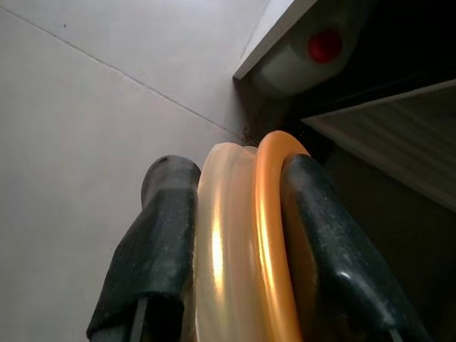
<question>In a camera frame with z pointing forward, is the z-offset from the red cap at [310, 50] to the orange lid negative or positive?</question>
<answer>negative</answer>
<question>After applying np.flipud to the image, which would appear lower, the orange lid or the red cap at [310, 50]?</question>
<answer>the red cap</answer>
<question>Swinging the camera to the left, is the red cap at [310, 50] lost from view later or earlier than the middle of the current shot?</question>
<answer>earlier</answer>
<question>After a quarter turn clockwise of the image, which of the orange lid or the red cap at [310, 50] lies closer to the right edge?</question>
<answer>the red cap</answer>
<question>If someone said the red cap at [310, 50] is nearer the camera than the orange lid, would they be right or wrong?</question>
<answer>wrong</answer>
